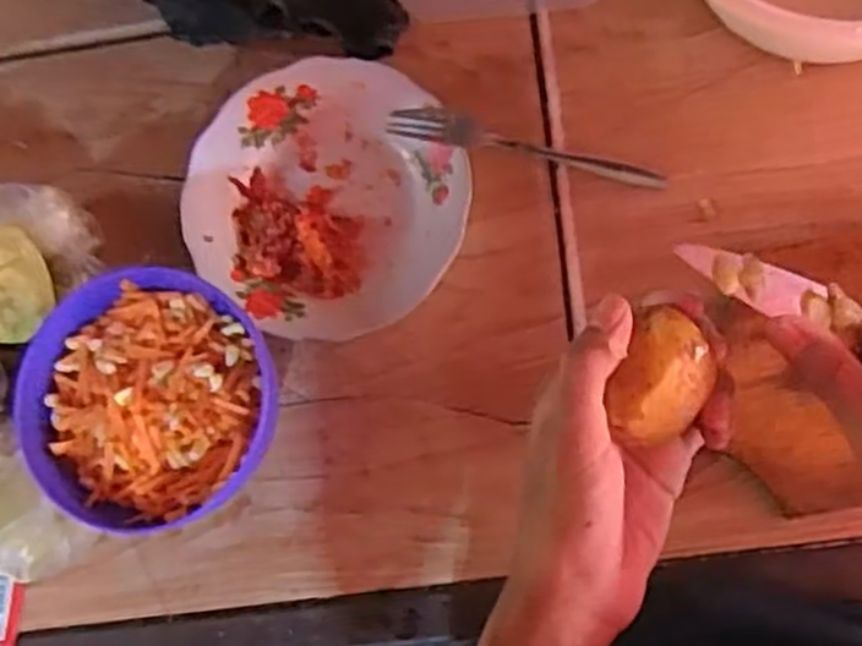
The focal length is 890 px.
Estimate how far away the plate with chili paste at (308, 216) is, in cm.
57.7
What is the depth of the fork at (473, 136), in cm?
57.5
